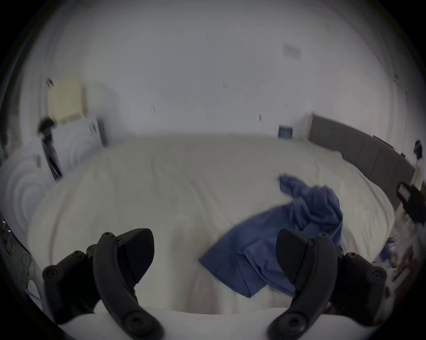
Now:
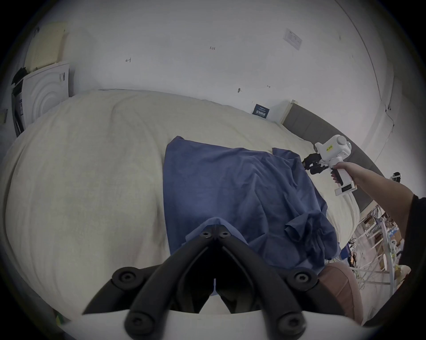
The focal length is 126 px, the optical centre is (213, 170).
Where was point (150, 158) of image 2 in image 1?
[198, 211]
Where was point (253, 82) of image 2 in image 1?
[270, 106]
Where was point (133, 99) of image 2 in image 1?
[166, 148]
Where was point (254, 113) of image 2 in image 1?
[280, 135]
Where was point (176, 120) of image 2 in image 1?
[212, 167]
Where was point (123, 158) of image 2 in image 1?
[175, 213]
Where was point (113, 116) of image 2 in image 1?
[153, 169]
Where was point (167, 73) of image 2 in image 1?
[191, 116]
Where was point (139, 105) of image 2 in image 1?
[174, 154]
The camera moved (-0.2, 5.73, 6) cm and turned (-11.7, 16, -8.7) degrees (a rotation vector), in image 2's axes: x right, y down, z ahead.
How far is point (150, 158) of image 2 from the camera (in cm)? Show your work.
Same point in image 1: (198, 211)
Lens distortion: too large to triangulate
Estimated depth ≈ 26.2 cm
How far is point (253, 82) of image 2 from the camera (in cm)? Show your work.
Same point in image 1: (270, 106)
Lens distortion: too large to triangulate
Estimated depth ≈ 93.0 cm
